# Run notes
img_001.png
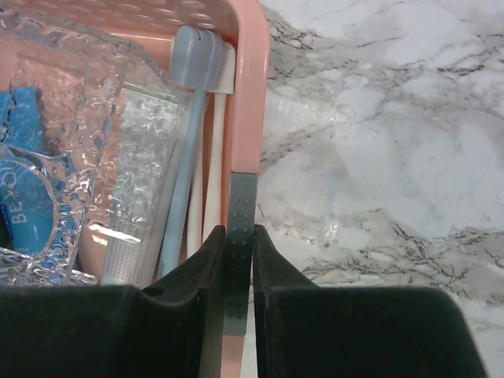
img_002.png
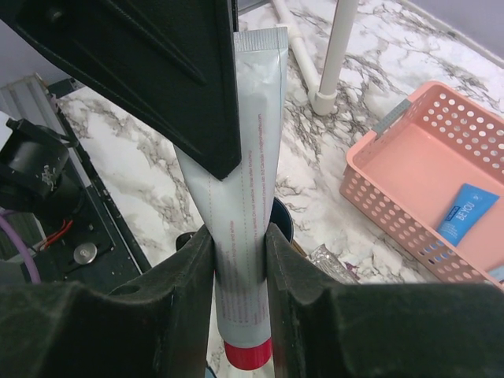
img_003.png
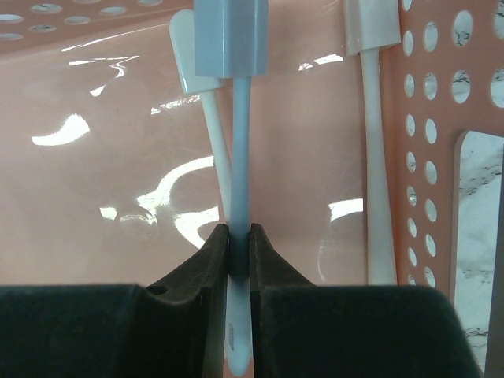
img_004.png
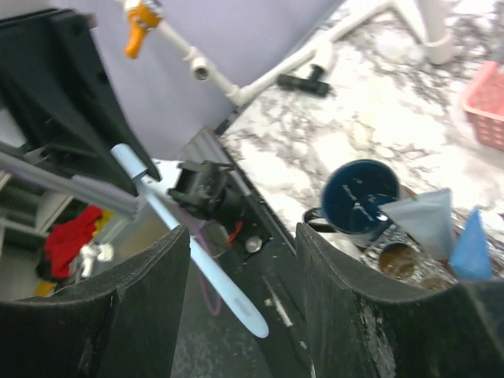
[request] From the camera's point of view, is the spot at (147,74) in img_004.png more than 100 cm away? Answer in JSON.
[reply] {"value": false}
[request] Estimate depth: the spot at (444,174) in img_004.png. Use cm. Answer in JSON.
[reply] {"value_cm": 40.0}
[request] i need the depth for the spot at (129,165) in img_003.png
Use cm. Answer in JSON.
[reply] {"value_cm": 15.4}
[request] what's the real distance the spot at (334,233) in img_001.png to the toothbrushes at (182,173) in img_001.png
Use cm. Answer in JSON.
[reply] {"value_cm": 11.6}
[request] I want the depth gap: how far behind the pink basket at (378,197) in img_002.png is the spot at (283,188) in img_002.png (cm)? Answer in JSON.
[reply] {"value_cm": 8.0}
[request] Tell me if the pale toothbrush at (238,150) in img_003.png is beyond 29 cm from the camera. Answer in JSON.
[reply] {"value": false}
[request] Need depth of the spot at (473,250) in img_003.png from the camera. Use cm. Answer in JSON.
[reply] {"value_cm": 15.8}
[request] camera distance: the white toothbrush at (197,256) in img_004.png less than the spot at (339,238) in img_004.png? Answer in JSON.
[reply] {"value": true}
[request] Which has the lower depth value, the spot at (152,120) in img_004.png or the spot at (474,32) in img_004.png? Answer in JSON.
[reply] {"value": "spot at (474,32) in img_004.png"}
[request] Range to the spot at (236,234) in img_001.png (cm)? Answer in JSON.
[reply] {"value_cm": 12.8}
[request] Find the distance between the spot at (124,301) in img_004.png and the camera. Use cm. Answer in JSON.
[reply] {"value_cm": 7.5}
